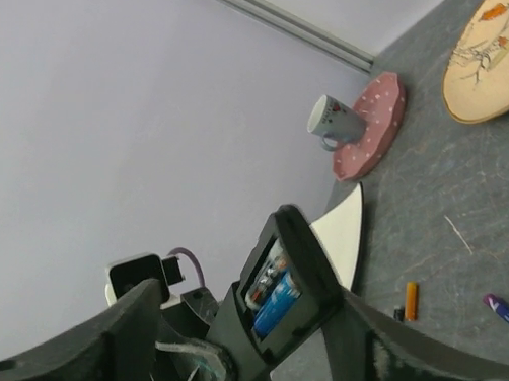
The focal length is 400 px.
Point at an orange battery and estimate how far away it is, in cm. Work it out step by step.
Pixel: (410, 300)
Edge pixels: (411, 281), (411, 320)
Apparent span = 320 - 281 = 39 px
Real span ~ 4.4 cm
Distance from the camera = focal length * real span / apparent span = 400 * 4.4 / 39 = 45.1 cm
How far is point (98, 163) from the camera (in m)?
0.751
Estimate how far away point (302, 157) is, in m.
0.836
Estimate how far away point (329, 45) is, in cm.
84.0
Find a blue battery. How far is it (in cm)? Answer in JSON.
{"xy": [507, 312], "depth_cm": 31.4}
